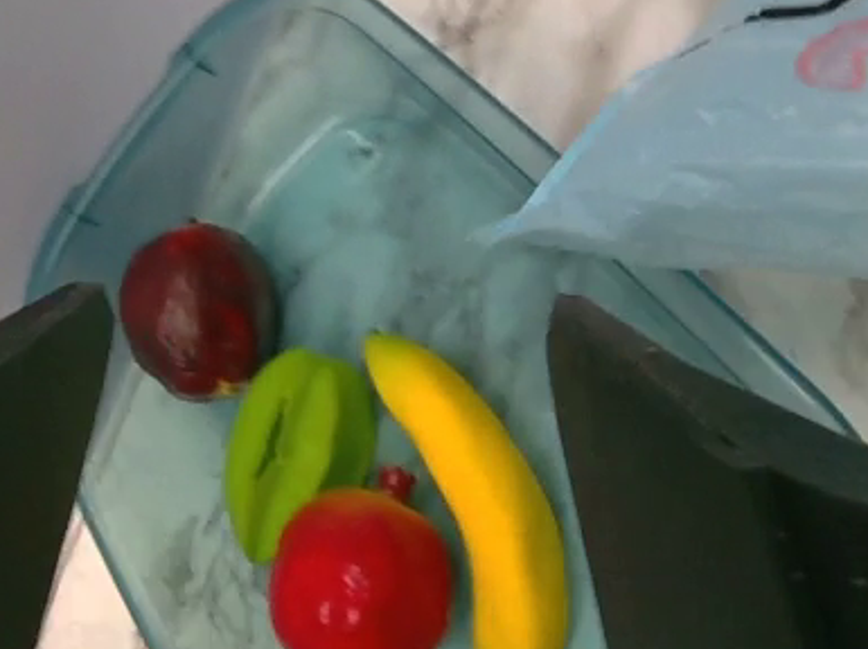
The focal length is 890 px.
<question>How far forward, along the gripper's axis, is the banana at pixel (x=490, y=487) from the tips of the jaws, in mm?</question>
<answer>54 millimeters</answer>
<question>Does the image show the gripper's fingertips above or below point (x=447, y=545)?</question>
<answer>above</answer>
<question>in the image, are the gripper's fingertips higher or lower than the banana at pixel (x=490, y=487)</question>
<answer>higher</answer>
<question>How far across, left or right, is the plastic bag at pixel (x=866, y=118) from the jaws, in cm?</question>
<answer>right by 11.9 centimeters</answer>
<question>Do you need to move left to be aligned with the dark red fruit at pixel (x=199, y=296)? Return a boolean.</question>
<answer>true</answer>
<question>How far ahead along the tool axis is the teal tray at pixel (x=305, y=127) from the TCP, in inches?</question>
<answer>10.1 inches</answer>
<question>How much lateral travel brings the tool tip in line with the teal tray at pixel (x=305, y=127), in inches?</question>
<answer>left by 0.8 inches</answer>
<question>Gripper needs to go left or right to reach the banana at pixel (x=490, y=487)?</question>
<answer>right</answer>
